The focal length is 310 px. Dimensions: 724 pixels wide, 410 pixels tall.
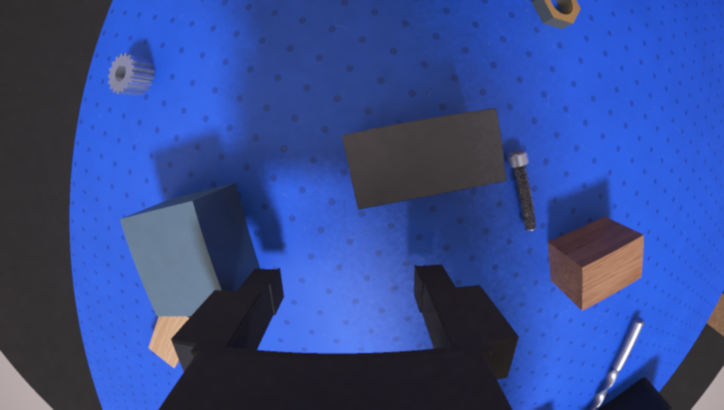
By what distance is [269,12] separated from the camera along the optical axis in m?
0.148

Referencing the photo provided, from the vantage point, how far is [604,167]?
16.0cm

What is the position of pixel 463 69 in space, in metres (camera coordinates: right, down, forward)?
(0.056, -0.075, 0.152)

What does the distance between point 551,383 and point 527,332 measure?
8.2cm

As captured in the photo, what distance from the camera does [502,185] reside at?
6.56 inches

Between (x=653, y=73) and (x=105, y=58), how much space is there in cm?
41.6

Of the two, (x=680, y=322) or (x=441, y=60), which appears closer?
(x=441, y=60)

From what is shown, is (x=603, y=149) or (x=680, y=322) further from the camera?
(x=680, y=322)

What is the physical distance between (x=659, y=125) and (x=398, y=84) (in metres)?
0.208

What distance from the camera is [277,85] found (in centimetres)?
15.9

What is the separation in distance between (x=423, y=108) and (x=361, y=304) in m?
0.125

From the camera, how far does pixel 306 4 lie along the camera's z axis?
0.481ft

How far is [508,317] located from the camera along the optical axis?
188mm

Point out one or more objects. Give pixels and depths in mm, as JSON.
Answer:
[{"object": "nut", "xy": [553, 15], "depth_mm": 128}, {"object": "block", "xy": [425, 157], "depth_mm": 122}, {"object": "gear", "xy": [134, 74], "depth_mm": 138}, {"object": "bolt", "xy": [523, 186], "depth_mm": 157}]

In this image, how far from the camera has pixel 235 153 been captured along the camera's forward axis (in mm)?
169

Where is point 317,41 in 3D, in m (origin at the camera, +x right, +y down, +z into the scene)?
(-0.025, -0.091, 0.152)

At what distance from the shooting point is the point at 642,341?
194 millimetres
